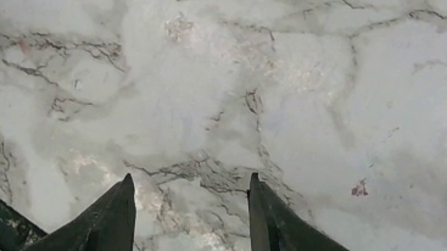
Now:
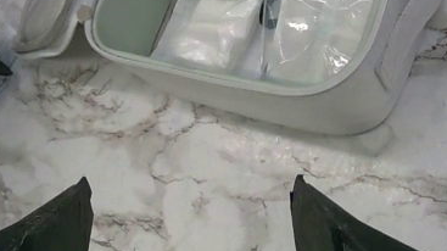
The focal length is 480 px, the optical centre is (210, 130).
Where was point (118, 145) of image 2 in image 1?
out of view
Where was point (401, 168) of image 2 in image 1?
out of view
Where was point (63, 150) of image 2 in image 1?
out of view
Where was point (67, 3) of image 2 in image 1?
out of view
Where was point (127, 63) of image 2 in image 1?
out of view
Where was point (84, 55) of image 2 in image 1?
out of view
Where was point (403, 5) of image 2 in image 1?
out of view
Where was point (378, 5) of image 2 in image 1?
out of view
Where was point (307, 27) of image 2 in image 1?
out of view
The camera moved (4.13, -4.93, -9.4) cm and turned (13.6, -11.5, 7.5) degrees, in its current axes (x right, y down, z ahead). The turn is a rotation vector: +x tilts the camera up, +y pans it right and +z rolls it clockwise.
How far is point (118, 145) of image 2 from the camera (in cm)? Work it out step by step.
Match in image 1: out of view, so can't triangulate
Depth: about 42.8 cm
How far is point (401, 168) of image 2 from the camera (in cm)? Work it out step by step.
Match in image 1: out of view, so can't triangulate
Depth: about 29.6 cm
